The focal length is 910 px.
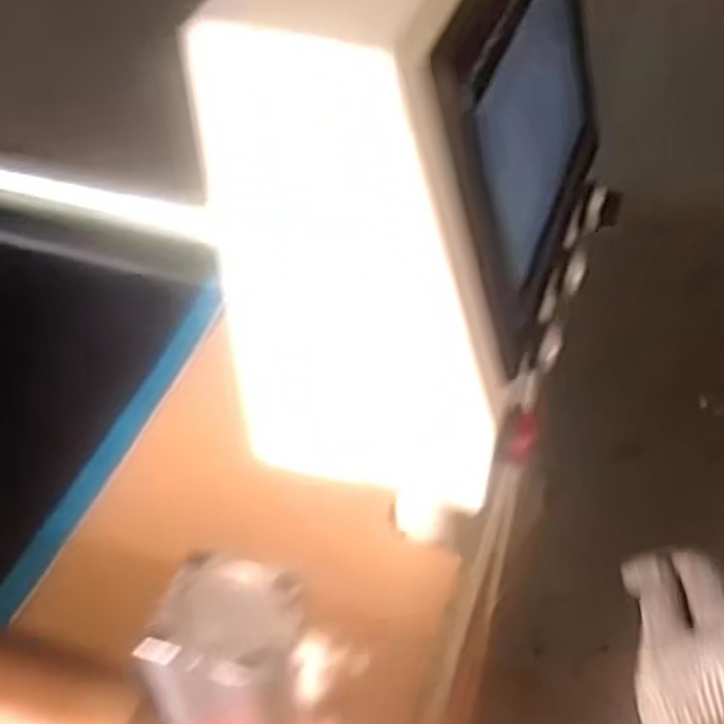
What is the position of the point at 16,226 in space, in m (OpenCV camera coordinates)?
(-0.391, -0.142, 1.103)

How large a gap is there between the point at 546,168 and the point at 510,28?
0.075 meters

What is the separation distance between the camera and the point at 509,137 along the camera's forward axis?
0.411 metres

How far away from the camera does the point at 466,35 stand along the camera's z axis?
0.366 meters

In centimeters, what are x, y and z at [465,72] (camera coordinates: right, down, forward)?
(3.9, -10.4, 36.4)

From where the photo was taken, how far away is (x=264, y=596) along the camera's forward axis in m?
0.365

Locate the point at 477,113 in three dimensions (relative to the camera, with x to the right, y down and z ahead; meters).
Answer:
(0.046, -0.092, 0.376)

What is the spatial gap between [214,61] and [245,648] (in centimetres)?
21.2

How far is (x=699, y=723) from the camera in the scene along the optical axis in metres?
0.420

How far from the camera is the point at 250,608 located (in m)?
0.361

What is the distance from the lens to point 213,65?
335mm

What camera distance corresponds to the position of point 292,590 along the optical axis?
1.204 feet

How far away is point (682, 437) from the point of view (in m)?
2.077

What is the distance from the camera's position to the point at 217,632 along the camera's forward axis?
1.160 ft
